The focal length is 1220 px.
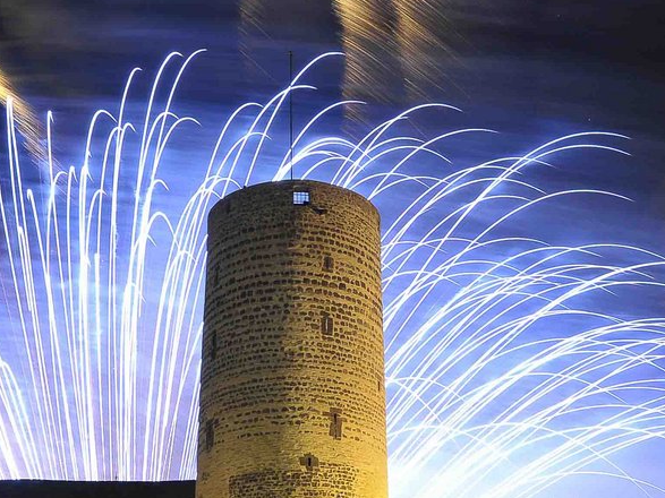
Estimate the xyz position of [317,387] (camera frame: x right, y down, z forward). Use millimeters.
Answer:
(-489, 4535, 38988)

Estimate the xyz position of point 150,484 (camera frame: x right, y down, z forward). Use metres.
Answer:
(-6.46, 8.40, 42.38)

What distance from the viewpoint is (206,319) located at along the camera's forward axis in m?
41.7

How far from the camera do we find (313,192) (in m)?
41.5

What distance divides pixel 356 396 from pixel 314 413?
71.2 inches

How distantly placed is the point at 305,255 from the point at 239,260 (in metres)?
2.30

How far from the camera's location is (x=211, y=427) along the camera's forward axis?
1579 inches

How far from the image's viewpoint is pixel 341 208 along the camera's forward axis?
41.8 m

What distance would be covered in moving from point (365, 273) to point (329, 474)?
7.41 m

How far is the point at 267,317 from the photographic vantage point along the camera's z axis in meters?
39.8

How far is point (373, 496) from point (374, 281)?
24.9 ft

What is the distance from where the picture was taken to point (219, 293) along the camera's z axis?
41275 millimetres

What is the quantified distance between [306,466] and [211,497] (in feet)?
11.7

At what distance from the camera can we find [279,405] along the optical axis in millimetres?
38646

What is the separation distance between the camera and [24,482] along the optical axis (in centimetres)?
4219

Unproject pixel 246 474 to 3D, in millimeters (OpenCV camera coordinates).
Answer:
(-2747, 7236, 38215)

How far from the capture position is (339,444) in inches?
1522

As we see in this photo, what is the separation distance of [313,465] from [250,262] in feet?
23.9
